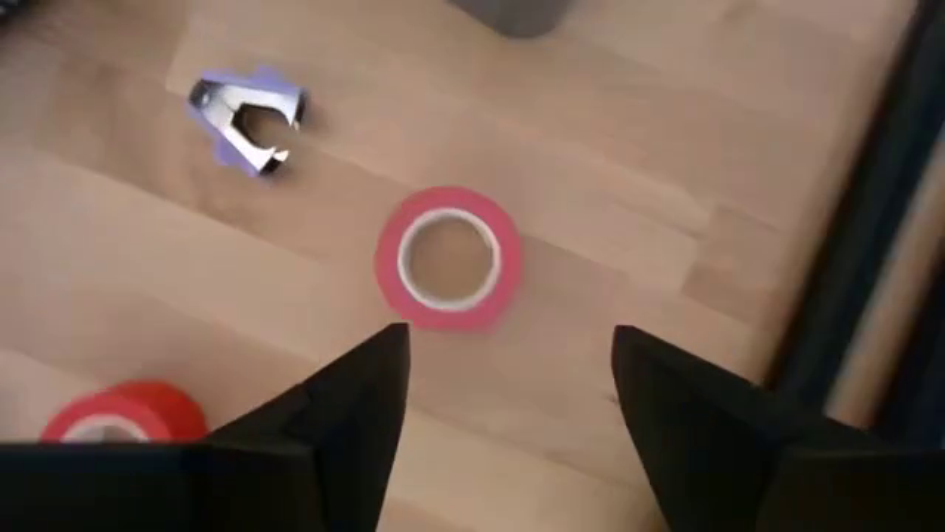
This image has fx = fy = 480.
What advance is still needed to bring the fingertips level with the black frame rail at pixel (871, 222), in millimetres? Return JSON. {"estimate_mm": 110}
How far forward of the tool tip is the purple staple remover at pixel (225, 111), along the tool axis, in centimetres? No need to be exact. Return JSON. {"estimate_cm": 12}
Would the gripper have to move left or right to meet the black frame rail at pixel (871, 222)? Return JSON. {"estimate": "right"}
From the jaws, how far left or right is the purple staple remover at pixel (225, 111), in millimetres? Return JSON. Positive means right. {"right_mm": -117}
